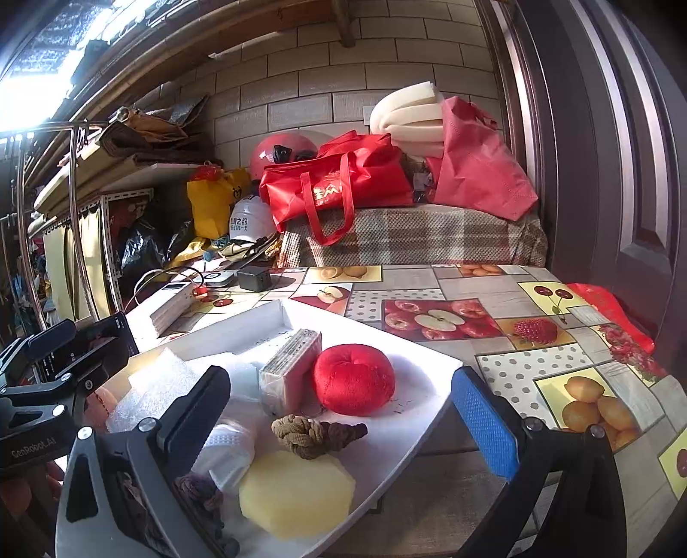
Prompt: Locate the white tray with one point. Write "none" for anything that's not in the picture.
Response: [412, 365]

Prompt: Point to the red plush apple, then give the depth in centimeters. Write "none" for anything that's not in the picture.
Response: [354, 379], 18.6 cm

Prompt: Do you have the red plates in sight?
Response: no

